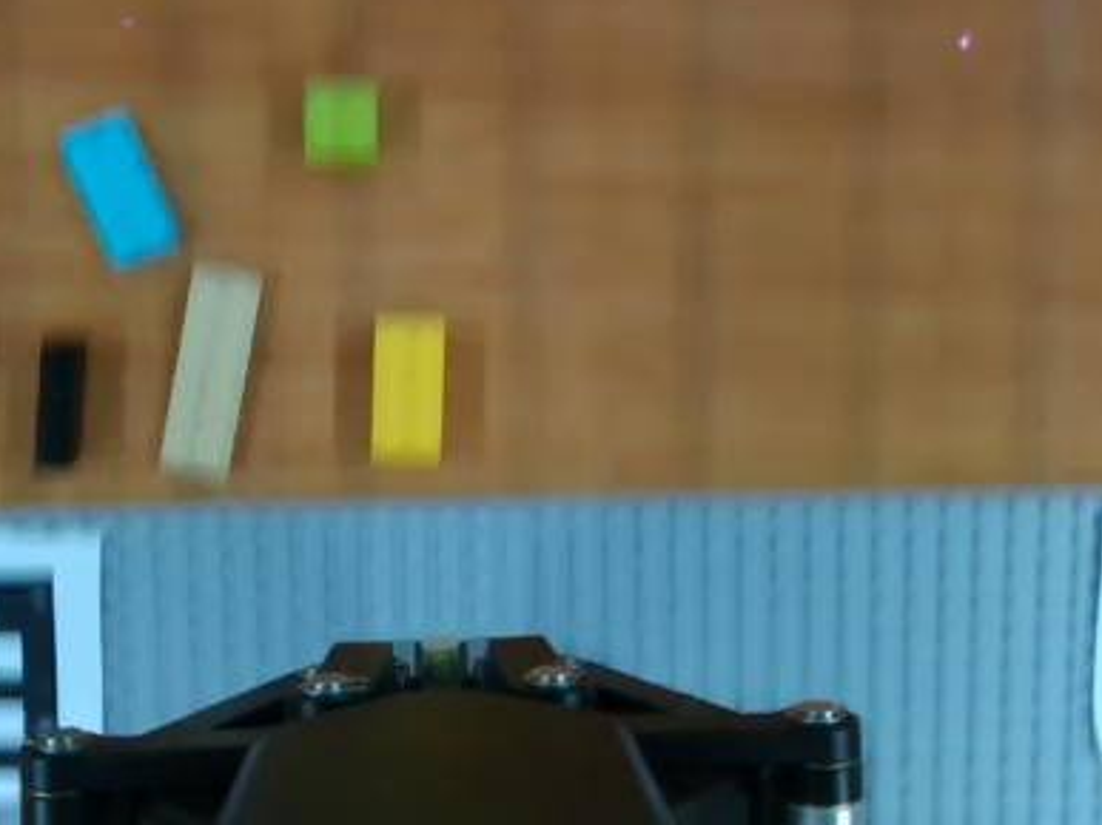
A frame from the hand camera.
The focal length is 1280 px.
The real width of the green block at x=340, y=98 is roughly 16 millimetres.
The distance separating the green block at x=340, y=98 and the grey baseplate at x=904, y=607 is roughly 175 millimetres.
